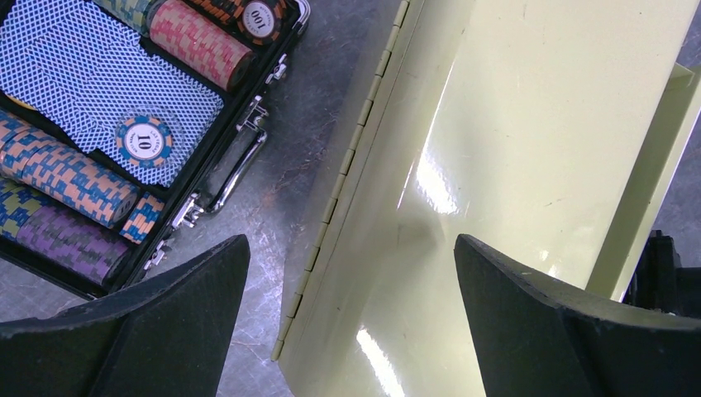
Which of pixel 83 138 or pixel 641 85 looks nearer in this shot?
pixel 641 85

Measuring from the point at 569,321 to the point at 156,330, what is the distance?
8.8 centimetres

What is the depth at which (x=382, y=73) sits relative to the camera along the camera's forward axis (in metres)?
0.170

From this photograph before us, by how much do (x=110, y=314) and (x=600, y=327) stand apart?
0.092 meters

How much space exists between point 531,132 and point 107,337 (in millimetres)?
174

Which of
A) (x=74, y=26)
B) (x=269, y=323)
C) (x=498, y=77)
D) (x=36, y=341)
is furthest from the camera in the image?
(x=269, y=323)

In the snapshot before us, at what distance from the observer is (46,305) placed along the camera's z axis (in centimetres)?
31.6

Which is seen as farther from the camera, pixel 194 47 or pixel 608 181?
pixel 194 47

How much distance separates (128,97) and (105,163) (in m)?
0.057

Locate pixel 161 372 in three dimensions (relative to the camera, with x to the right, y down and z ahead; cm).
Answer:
(-4.5, 4.0, 8.1)

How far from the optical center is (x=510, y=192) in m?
0.169

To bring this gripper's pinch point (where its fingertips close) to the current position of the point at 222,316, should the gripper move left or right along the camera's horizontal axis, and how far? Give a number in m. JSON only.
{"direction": "left", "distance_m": 0.042}

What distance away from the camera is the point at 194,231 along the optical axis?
12.98 inches

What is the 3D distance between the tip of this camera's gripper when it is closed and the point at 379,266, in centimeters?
1.6

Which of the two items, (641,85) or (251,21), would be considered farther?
(251,21)

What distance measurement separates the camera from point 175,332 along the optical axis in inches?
3.46

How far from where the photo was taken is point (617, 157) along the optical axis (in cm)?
19.0

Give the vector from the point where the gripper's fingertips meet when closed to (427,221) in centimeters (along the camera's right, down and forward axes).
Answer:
(3.3, -0.9, 0.8)

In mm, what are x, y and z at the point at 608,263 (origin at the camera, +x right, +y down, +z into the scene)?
(174, 44, 244)

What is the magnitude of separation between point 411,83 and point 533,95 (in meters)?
0.060

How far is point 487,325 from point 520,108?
10.1 cm

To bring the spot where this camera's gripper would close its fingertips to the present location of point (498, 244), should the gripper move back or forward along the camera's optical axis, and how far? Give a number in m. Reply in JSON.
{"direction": "forward", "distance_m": 0.023}

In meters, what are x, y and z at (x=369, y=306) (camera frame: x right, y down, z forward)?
(0.006, 0.046, 0.154)

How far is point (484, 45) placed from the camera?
15.3 centimetres

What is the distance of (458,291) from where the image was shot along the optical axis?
0.552 ft

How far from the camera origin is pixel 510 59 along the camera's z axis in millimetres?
157

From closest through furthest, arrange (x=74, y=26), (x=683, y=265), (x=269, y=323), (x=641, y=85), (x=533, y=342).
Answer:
(x=533, y=342) → (x=641, y=85) → (x=74, y=26) → (x=269, y=323) → (x=683, y=265)
